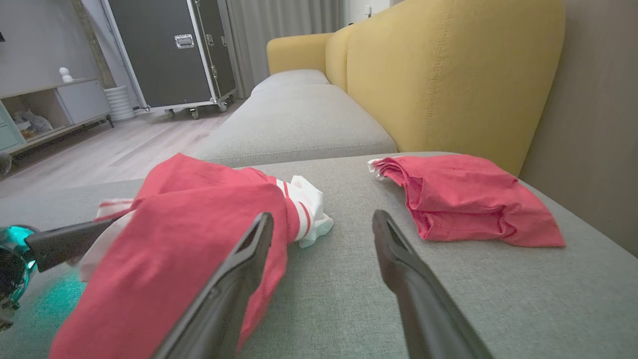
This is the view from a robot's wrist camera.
> Do you think the point at 107,121 or the garment at 189,229 is closer to the camera?
garment at 189,229
> Can you measure the point at 398,175 to the garment at 189,229 in metres? Leave out the unit.
0.22
> If you measured from the camera, would the point at 362,33 or the point at 310,72 be closer?
point at 362,33
> Where along the depth axis is the point at 65,53, counting from the camera in metres? Leave out the unit.
2.34
> Of the point at 281,111 and the point at 398,175, which has the smaller depth?
point at 398,175
> Report the depth value at the point at 333,26. Answer in metres. Leave out the unit.
3.14
> The point at 362,33 is how far from the point at 310,72 in metres? Leave out the unit.
1.29
> how far is it the point at 65,53 to the point at 333,26
Answer in metres. Leave out the unit.
2.97
